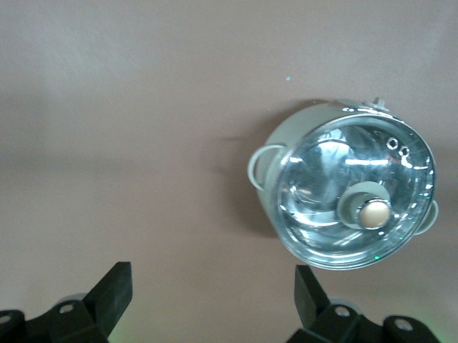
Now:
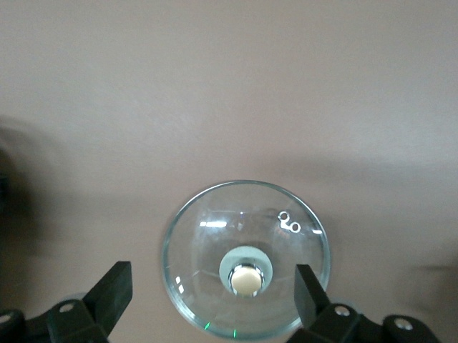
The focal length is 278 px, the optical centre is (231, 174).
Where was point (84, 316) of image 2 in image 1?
on the gripper
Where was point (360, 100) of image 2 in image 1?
out of view
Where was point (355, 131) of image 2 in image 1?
[151, 14]
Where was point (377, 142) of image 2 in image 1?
[172, 25]
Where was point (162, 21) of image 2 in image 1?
out of view
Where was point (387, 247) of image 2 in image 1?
[190, 121]
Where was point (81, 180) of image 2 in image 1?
out of view
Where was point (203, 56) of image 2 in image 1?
out of view
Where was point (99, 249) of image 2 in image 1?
out of view
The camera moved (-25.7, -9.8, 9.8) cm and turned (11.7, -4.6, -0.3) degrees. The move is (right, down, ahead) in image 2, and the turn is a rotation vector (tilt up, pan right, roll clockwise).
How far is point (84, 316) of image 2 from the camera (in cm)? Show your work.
In image 1: it moves with the camera, so can't triangulate
Estimated depth ≈ 9.8 cm
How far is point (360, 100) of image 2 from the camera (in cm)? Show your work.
In image 1: out of view, so can't triangulate
Estimated depth ≈ 37.5 cm
